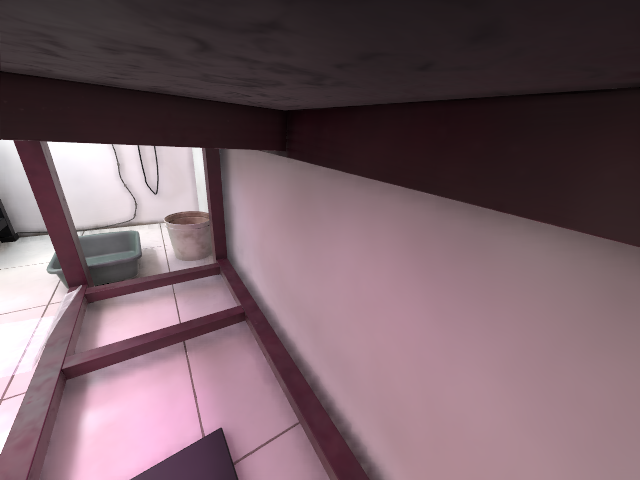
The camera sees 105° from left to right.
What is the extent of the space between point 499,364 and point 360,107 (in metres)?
0.294

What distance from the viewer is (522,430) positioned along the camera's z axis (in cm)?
23.7

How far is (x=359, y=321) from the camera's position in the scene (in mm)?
422

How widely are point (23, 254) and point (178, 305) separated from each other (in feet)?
3.032

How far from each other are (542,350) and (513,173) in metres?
0.166

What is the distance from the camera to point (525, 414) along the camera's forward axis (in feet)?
0.764

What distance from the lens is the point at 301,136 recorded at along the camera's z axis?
0.355 metres

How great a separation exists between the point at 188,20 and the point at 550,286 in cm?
28.6

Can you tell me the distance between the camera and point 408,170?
0.218 m

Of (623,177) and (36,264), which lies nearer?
(623,177)

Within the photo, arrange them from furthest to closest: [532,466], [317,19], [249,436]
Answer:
[249,436] > [532,466] > [317,19]

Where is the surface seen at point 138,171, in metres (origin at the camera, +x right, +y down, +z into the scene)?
(-1.103, -0.416, 1.496)

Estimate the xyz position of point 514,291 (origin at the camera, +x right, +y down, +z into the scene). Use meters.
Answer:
(0.177, 0.047, 0.225)

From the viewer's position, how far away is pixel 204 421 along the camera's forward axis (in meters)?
0.569

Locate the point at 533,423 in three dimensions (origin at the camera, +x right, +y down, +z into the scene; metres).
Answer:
(0.198, 0.170, 0.228)

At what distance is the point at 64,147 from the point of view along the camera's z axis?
128.9 cm

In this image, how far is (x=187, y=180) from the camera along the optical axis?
1658 millimetres

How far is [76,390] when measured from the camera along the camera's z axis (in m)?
0.611

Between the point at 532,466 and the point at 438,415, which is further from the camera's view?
the point at 438,415

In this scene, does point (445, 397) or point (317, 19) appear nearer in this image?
point (317, 19)

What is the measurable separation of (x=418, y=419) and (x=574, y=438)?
0.180 metres

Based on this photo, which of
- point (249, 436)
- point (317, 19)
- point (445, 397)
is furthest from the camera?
point (249, 436)

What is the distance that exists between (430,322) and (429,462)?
0.210m
